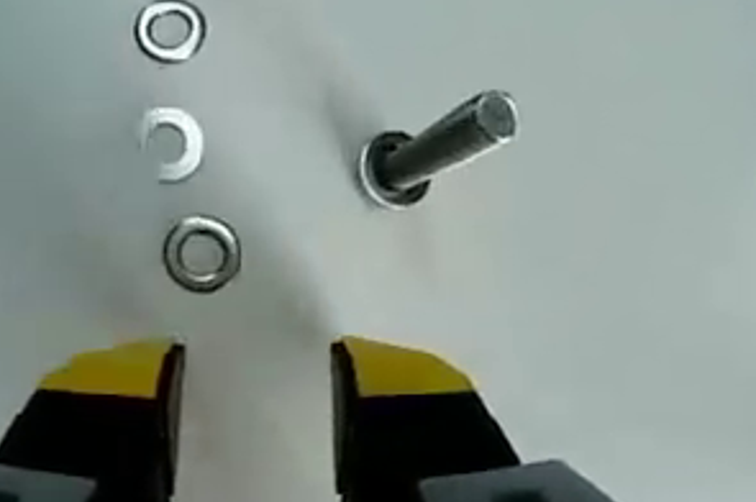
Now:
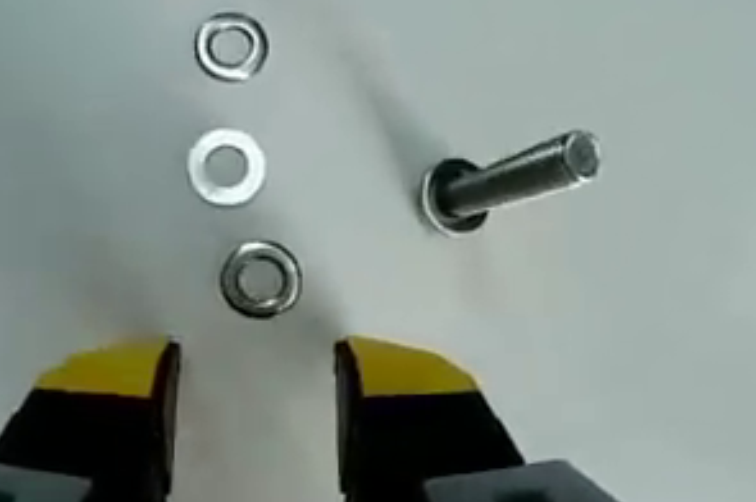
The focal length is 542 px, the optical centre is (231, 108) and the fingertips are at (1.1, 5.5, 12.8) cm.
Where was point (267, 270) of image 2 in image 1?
[207, 244]
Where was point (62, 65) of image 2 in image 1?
[13, 56]
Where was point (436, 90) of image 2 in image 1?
[377, 65]
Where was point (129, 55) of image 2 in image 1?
[74, 43]
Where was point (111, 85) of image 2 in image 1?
[58, 73]
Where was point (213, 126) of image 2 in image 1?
[153, 105]
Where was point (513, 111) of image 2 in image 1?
[448, 82]
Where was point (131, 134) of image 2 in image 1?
[77, 118]
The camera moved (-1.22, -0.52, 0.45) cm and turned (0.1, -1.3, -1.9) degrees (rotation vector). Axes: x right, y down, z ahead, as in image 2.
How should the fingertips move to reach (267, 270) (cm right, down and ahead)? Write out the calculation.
Same point in image 1: (207, 244)
Lens distortion: small
Corrected for the turn = (207, 244) rotated by (-0.1, 1.3, 1.9) degrees = (215, 244)
Shift in x = 215 - 267 = -52 px
Pixels from centre = 215 - 231 = -16 px
Depth = (focal length · move right - pixels from centre · move ahead) / shift = (542 · (-1.22) - (-16) · 0.45) / (-52) = (-661.24 - (-7.2)) / (-52) = -654.04 / (-52) = 12.6 cm
Right of the camera = (x - centre x) · depth / focal length = (267 - 231) · 12.6 / 542 = 0.8 cm
Down from the camera = (y - centre y) · depth / focal length = (270 - 108) · 12.6 / 542 = 3.8 cm
From the fingertips = (right, down, depth) - fingertips = (0.8, 3.8, 12.6) - (1.1, 5.5, 12.8) = (-0.3, -1.7, -0.2) cm
Would the fingertips close on that exact spot? maybe
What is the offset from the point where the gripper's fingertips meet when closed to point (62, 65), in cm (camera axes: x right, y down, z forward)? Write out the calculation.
Same point in image 1: (13, 56)
Lens distortion: too large to triangulate
Depth by eye ≈ 14.0 cm
Right of the camera ≈ -4.5 cm
Down from the camera ≈ -1.2 cm
From the fingertips = (right, down, depth) - fingertips = (-4.5, -1.2, 14.0) - (1.1, 5.5, 12.8) = (-5.6, -6.7, 1.2) cm
Would the fingertips close on that exact spot? no
